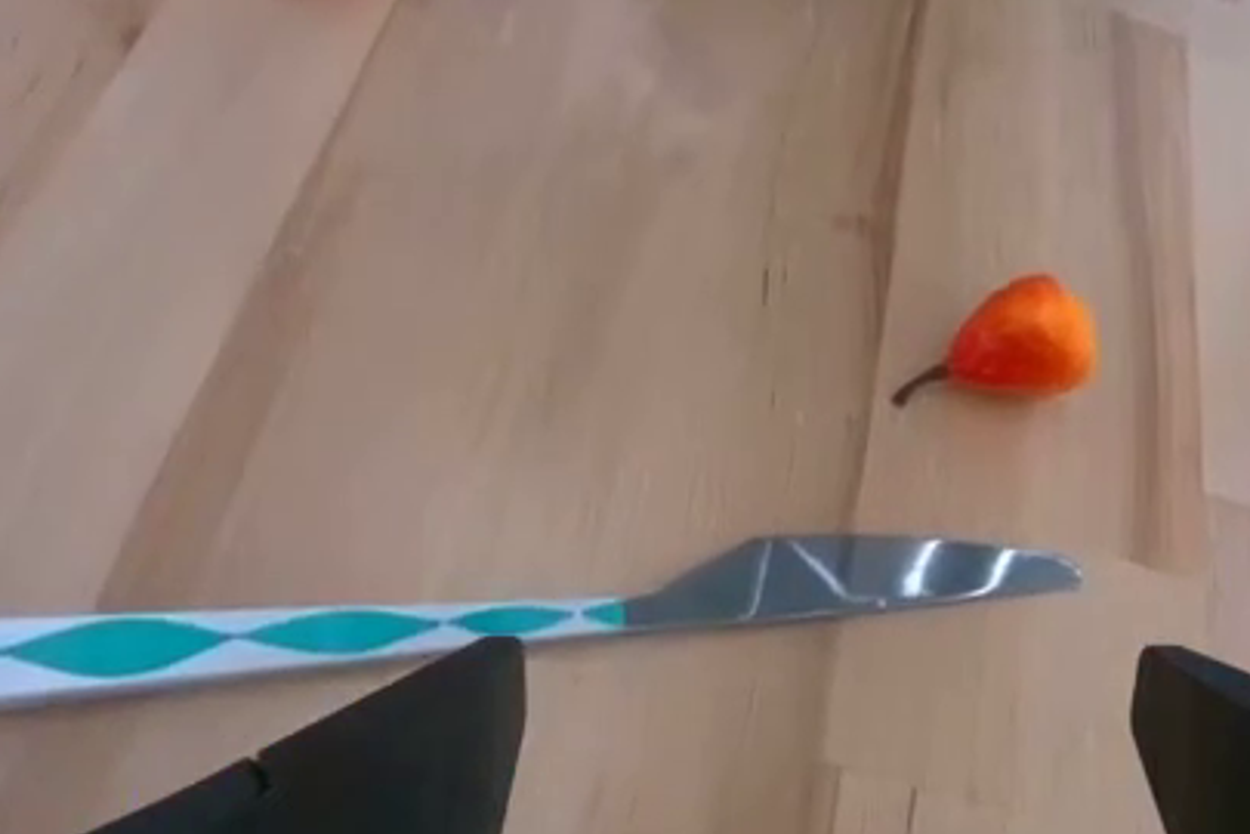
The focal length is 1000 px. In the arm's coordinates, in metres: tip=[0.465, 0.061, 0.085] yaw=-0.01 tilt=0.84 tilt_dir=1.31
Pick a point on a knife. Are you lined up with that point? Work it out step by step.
Knife: pixel (10, 659)
Where the gripper would land if lowered vertically: (679, 810)
Offset right in the image ≈ -0.115 m
Offset up in the image ≈ 0.017 m
Image right, in the arm's axes = (cos(yaw), sin(yaw)) = (cos(-0.01), sin(-0.01)) = (1.000, -0.010)
Image up, in the arm's axes = (-sin(yaw), cos(yaw)) = (0.010, 1.000)
Move = offset right * image right + offset up * image up = -0.115 * (1.000, -0.010) + 0.017 * (0.010, 1.000) = (-0.115, 0.018) m
New position = tip + move = (0.465, 0.061) + (-0.115, 0.018) = (0.350, 0.079) m
Length of the move = sqrt((-0.115)^2 + 0.018^2) = 0.116 m
Lined up (within 0.02 m)? 0.116 >= 0.02, so no
